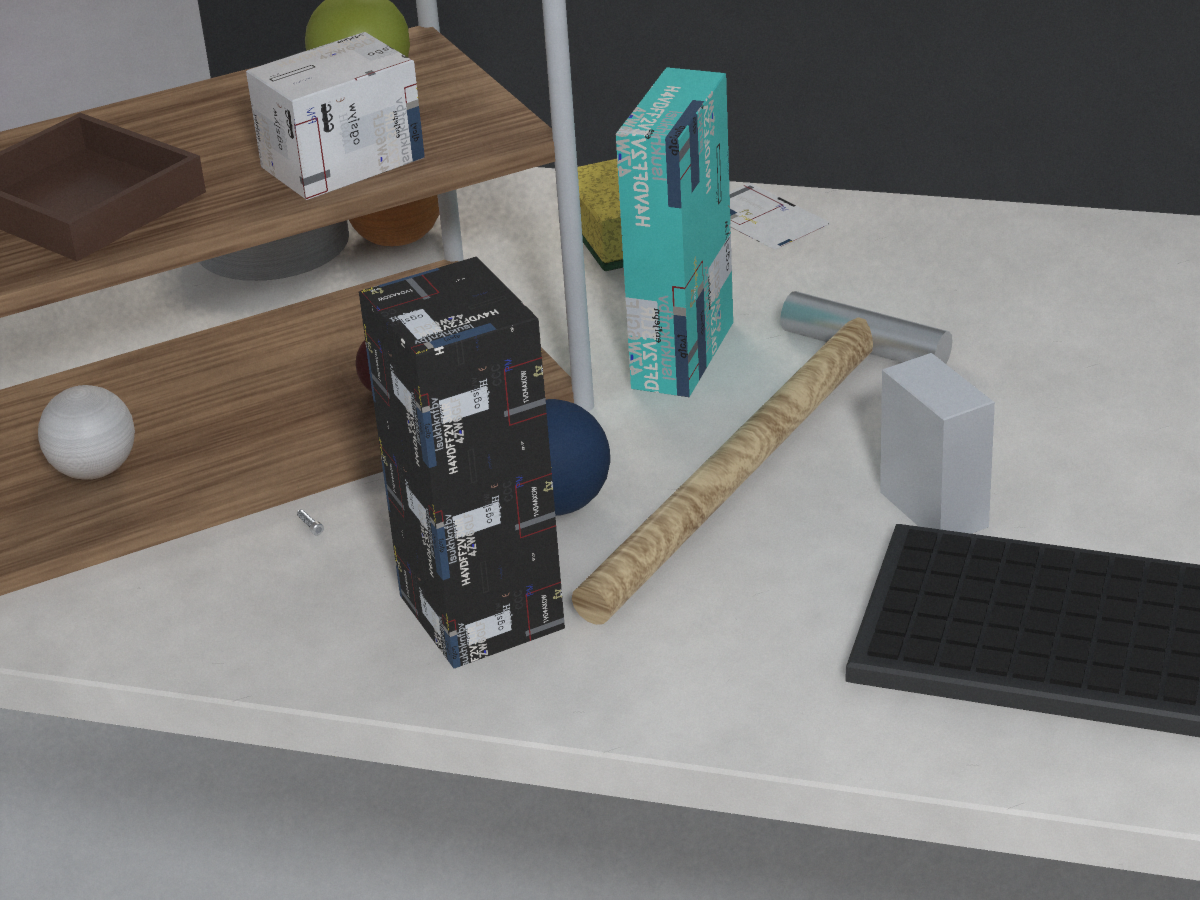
Question: From where this photo was taken, how far away is the hammer at (757,438)?
Answer: Roughly 1.35 m.

Question: The hammer at (757,438) to the ball at (86,432), how far?
Answer: Estimated: 0.40 m.

Question: Seen from the camera, which is farther off, pixel (50,56) or pixel (963,367)?
Answer: Pixel (50,56) is farther.

Question: For pixel (740,161) and pixel (838,303), which is farther from the camera?
Answer: I'd go with pixel (740,161).

Question: Tell me how far into the scene the box at (936,445) sits, measured from the camera.
Answer: Close to 1.26 m.

Question: Between the box at (936,445) and pixel (740,161), how far is it?
Answer: It's about 0.70 m.

Question: Quick sanity check: the ball at (86,432) more than 3 m out from the camera? (yes/no)
Answer: no

